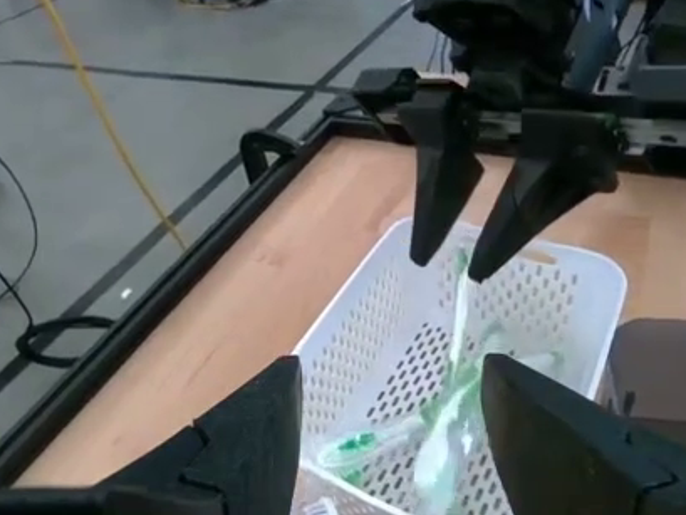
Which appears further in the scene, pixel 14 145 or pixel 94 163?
pixel 14 145

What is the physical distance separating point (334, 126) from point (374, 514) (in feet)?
1.579

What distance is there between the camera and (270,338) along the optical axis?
1.372ft

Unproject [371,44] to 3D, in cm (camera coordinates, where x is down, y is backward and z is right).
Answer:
(-120.5, -312.4, 15.9)

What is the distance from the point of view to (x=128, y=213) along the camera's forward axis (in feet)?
7.074

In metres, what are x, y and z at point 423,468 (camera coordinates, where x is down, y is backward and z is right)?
(0.123, -0.310, 0.046)

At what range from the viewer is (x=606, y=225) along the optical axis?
0.464 m

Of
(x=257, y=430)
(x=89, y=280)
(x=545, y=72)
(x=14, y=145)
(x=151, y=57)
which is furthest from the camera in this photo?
(x=151, y=57)

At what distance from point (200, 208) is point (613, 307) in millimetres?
1952

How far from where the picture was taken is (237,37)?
352.1cm

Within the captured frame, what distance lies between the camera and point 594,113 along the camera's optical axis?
0.218 meters

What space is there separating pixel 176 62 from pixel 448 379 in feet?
11.209

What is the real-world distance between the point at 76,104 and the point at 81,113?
0.447ft

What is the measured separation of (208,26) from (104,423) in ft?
12.707

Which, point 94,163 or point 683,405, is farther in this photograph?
point 94,163

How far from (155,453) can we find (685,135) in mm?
229

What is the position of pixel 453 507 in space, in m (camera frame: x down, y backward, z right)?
(0.138, -0.294, 0.061)

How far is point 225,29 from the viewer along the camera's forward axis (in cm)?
366.9

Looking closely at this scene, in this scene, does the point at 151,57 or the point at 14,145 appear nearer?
the point at 14,145

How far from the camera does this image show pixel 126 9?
4.376 meters

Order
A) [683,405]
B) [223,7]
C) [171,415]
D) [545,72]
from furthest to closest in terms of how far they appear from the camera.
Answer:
1. [223,7]
2. [171,415]
3. [683,405]
4. [545,72]

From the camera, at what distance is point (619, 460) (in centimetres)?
6.4

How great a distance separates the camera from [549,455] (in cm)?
7.7
